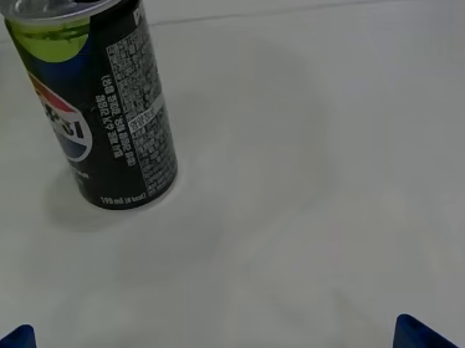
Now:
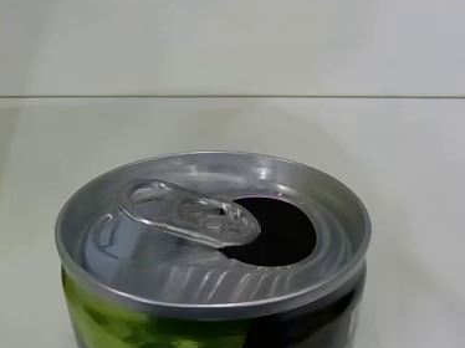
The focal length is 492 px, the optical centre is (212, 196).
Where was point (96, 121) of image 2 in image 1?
hidden
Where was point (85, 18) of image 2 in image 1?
out of view
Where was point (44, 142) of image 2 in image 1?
hidden
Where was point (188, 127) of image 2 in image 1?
hidden
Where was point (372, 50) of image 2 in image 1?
out of view
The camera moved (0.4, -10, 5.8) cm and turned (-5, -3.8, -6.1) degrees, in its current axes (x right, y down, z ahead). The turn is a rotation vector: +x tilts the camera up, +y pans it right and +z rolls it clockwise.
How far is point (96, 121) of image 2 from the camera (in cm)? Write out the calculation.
In image 1: hidden, so can't triangulate
Depth by eye ≈ 28.8 cm
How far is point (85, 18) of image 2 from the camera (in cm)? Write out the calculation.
In image 1: out of view, so can't triangulate
Depth by eye ≈ 35.7 cm
